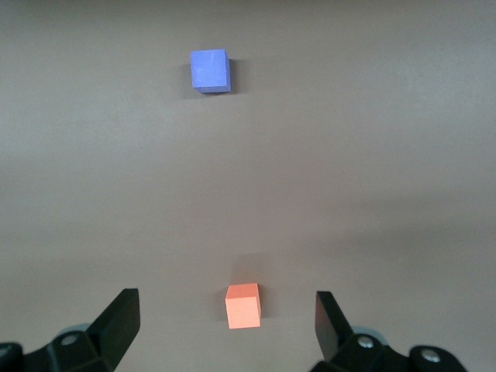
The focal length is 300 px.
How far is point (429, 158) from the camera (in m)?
0.569
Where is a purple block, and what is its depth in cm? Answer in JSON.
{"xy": [208, 70], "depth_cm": 50.8}
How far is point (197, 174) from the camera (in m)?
0.597
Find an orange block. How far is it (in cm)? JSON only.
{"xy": [242, 305], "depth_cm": 57.7}
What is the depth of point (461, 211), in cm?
58.2
